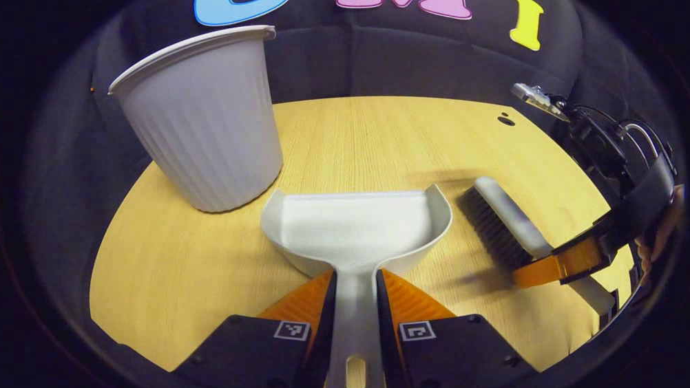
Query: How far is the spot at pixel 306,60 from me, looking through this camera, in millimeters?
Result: Around 492 mm.
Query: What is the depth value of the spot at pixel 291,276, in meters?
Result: Maybe 0.202 m.
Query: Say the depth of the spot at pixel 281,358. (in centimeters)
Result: Roughly 5.3 cm from the viewpoint.
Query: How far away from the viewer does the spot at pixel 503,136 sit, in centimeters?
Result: Roughly 39.7 cm.
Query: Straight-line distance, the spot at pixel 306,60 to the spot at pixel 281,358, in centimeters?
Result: Best guess: 65.2 cm.
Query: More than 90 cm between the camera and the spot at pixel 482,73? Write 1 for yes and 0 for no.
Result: 0
